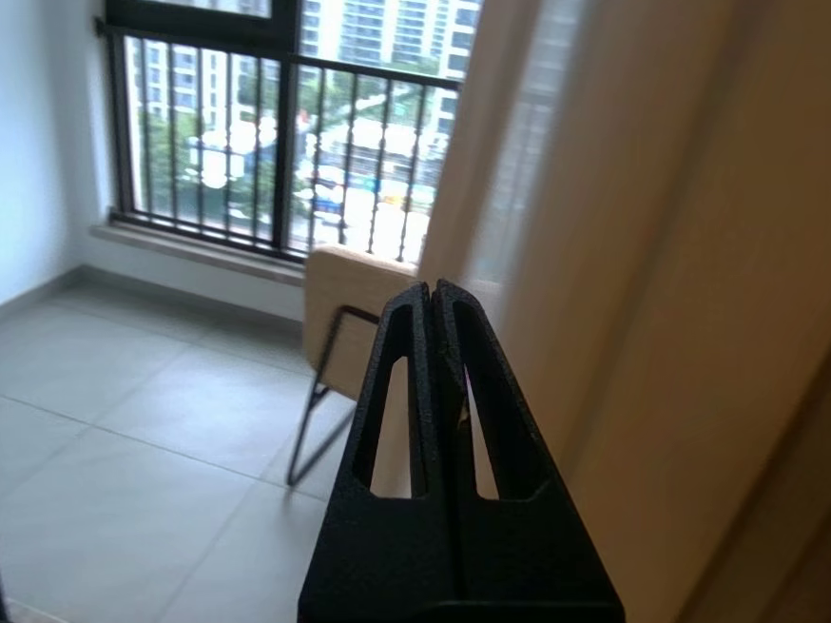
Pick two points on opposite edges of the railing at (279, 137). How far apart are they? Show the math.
Actual size ≈ 78.4 cm
Opposite edges: (262, 252), (292, 57)
Size in pixels = √((292 − 262)² + (252 − 57)²) = 197 px
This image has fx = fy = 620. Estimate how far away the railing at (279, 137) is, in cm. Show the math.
Depth = focal length × actual size / size in pixels = 620 × 78.4 / 197 = 246.7 cm
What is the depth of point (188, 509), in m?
1.71
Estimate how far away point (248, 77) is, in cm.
229.6
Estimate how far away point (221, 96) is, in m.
2.35
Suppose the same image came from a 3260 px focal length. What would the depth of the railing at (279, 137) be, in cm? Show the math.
Depth = focal length × actual size / size in pixels = 3260 × 78.4 / 197 = 1297.4 cm
